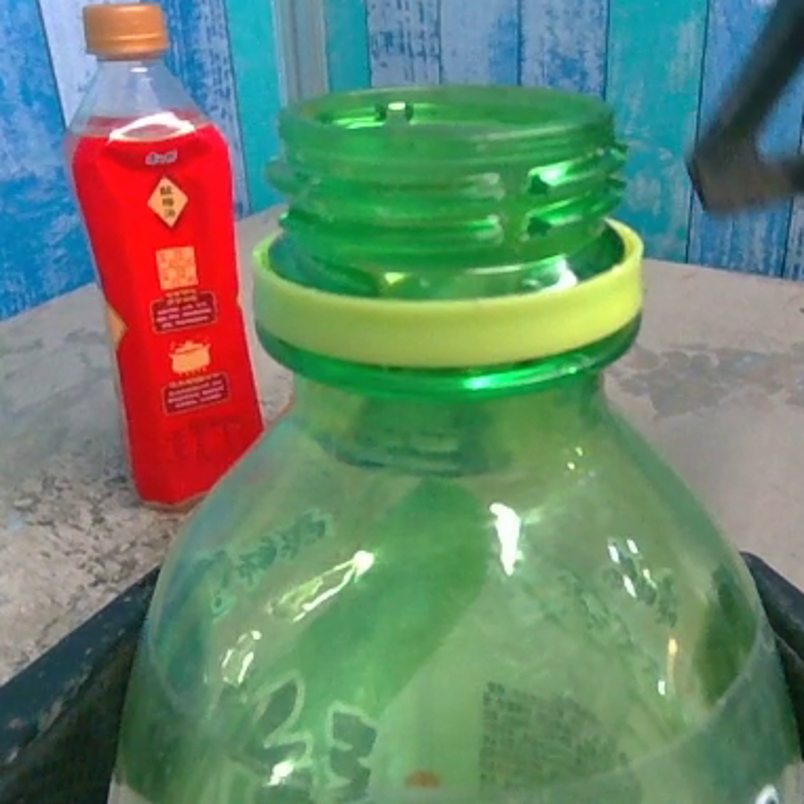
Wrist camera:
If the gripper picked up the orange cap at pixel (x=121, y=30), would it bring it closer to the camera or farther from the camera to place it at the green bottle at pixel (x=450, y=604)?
closer
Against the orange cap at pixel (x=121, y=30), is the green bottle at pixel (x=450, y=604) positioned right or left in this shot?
right
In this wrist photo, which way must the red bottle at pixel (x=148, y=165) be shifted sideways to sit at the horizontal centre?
right
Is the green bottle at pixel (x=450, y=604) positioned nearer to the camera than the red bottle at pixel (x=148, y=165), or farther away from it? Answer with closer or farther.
closer
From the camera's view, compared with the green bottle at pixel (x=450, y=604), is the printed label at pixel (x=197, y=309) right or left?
left
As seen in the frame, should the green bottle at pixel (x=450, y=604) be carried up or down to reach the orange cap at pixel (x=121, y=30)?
up
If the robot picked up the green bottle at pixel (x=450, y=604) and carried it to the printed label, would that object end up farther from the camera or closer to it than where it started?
farther
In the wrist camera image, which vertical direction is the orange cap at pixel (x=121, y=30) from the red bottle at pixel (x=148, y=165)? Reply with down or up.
up
